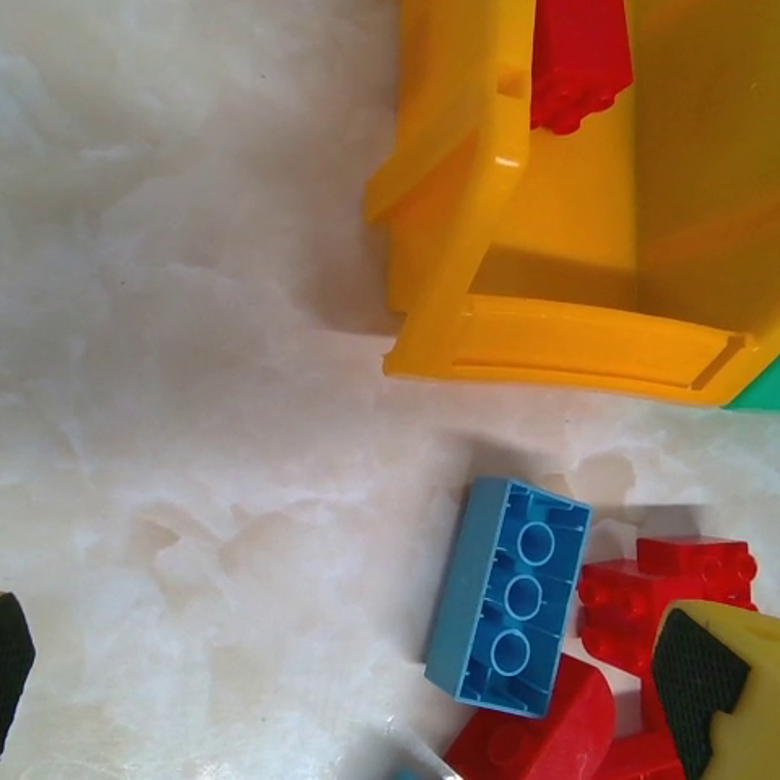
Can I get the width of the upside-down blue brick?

approximately 3.7 centimetres

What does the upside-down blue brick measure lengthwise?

approximately 6.4 centimetres

